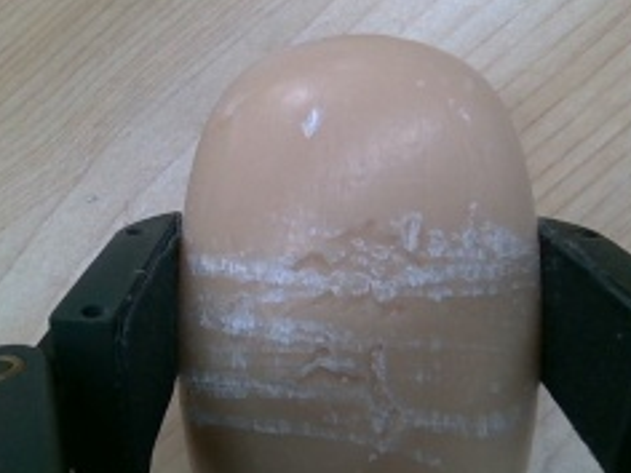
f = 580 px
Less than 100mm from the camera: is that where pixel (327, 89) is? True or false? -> true
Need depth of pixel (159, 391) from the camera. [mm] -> around 78mm
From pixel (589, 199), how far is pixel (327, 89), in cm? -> around 8.7cm
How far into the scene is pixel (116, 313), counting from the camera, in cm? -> around 6.7cm
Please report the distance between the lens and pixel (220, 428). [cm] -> around 7.9cm
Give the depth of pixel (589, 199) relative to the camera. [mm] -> around 139mm
